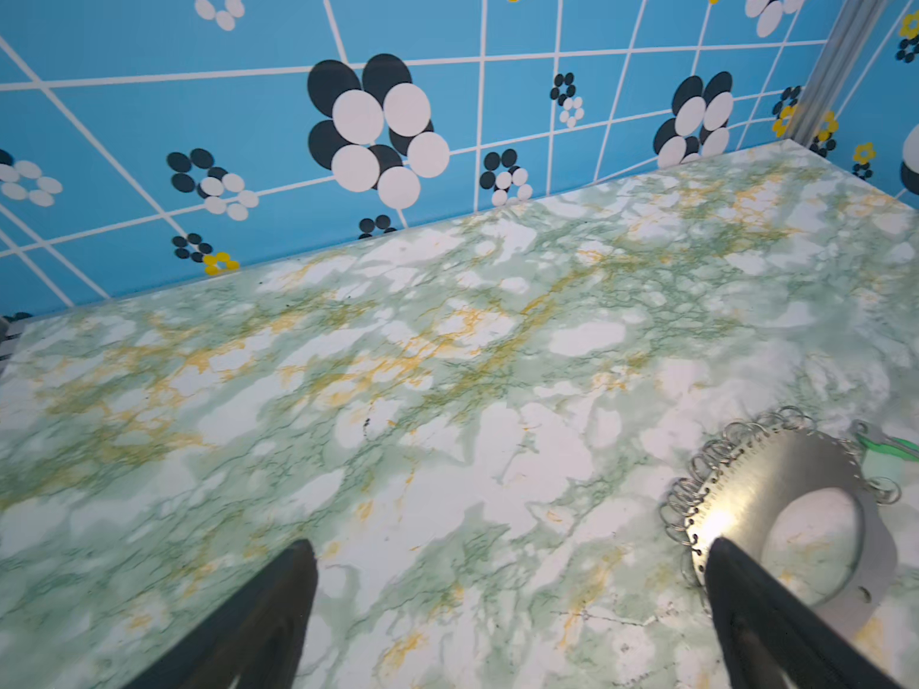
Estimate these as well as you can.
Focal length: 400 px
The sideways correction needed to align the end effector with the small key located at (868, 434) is thirty-two centimetres to the right.
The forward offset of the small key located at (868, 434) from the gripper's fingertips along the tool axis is twenty-one centimetres.
